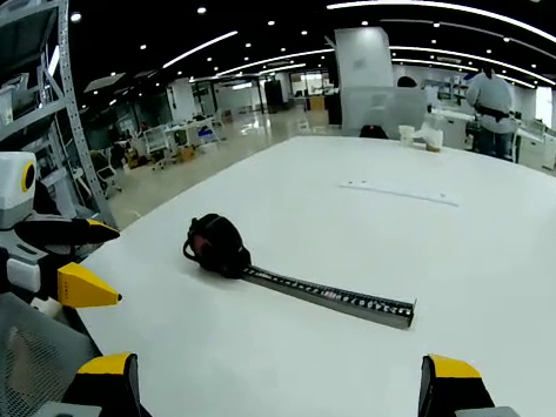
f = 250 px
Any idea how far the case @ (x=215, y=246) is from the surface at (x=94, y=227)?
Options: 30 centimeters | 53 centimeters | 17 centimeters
17 centimeters

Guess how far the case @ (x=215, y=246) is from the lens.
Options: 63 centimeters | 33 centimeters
33 centimeters

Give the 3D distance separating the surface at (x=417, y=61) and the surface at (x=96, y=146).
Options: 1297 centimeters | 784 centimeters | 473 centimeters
784 centimeters

